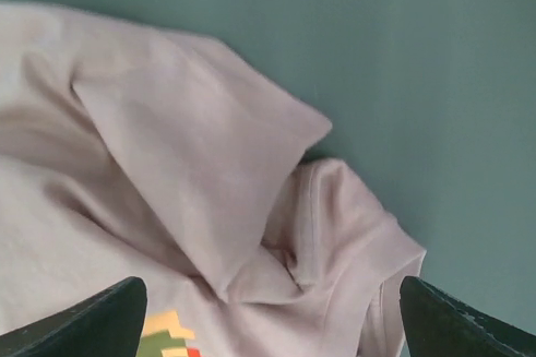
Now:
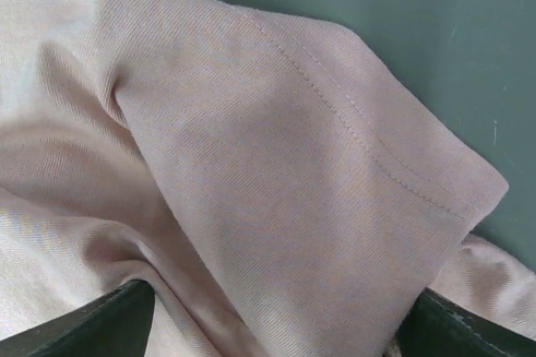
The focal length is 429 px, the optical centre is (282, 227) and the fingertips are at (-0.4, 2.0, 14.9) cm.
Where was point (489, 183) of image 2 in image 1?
[318, 123]
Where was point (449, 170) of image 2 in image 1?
[291, 117]
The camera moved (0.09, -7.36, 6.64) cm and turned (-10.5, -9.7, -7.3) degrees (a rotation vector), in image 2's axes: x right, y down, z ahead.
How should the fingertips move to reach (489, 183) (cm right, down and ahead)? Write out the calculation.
Same point in image 1: (318, 123)
Lens distortion: small
Without the rotation = (318, 123) rotated by (10.5, 9.7, 7.3) degrees = (418, 41)
Parallax in y = 41 - 183 = -142 px
Pixels from centre = 41 - 227 = -186 px
Depth = (focal length * move down - pixels from centre * move ahead) / parallax = (429 * (-7.36) - (-186) * 6.64) / (-142) = (-3157.44 - (-1235.04)) / (-142) = -1922.4 / (-142) = 13.5 cm
Right of the camera = (x - centre x) * depth / focal length = (489 - 282) * 13.5 / 429 = 6.5 cm
Down from the camera = (y - centre y) * depth / focal length = (183 - 227) * 13.5 / 429 = -1.4 cm
From the fingertips = (right, down, depth) - fingertips = (6.5, -1.4, 13.5) - (-0.4, 2.0, 14.9) = (6.9, -3.4, -1.4) cm
If I closed now, would that point be between the fingertips? no
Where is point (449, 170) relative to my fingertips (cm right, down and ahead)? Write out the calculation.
Same point in image 1: (291, 117)
Lens distortion: small
Without the rotation = (291, 117) rotated by (10.5, 9.7, 7.3) degrees = (388, 32)
Parallax in y = 32 - 170 = -138 px
Pixels from centre = 32 - 227 = -195 px
Depth = (focal length * move down - pixels from centre * move ahead) / parallax = (429 * (-7.36) - (-195) * 6.64) / (-138) = (-3157.44 - (-1294.8)) / (-138) = -1862.64 / (-138) = 13.5 cm
Right of the camera = (x - centre x) * depth / focal length = (449 - 282) * 13.5 / 429 = 5.3 cm
Down from the camera = (y - centre y) * depth / focal length = (170 - 227) * 13.5 / 429 = -1.8 cm
From the fingertips = (right, down, depth) - fingertips = (5.3, -1.8, 13.5) - (-0.4, 2.0, 14.9) = (5.7, -3.8, -1.4) cm
If I closed now, would that point be between the fingertips? no
